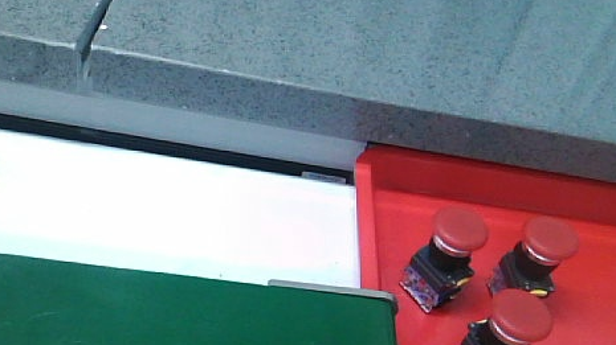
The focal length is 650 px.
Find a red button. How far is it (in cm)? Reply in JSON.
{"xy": [460, 229], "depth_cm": 43.0}
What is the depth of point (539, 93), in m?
0.533
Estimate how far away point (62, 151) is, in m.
0.519
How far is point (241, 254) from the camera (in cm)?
48.1
